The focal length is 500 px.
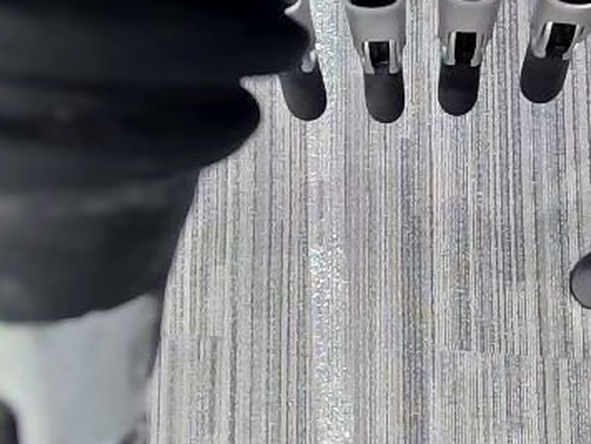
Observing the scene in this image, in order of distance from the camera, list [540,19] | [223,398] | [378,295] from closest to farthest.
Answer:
[540,19], [378,295], [223,398]

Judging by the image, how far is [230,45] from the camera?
61mm

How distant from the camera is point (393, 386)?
65.8 cm

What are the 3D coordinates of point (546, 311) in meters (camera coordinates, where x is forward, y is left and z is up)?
(0.571, -0.298, -0.108)

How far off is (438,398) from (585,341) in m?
0.191

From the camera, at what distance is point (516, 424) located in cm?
58.6

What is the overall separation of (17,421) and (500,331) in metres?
0.606

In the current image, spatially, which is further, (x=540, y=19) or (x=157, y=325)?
(x=540, y=19)

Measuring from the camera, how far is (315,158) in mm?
689

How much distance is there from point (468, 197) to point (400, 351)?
22.1 cm

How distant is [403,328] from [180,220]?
2.009 feet

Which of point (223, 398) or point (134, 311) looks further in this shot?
point (223, 398)

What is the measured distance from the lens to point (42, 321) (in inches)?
2.65

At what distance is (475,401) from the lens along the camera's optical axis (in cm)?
60.9

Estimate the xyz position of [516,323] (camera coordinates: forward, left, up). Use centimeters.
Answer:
(58.7, -26.7, -12.4)

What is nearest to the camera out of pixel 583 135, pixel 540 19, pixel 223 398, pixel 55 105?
pixel 55 105

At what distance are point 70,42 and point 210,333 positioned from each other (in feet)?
2.498

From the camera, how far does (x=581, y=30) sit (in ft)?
0.412

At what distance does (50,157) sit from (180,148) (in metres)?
0.014

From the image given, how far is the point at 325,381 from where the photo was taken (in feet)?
2.311

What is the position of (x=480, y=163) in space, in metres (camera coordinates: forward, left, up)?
(0.582, -0.223, 0.070)

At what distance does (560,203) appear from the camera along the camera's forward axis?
54.1 centimetres

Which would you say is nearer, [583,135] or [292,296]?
[583,135]
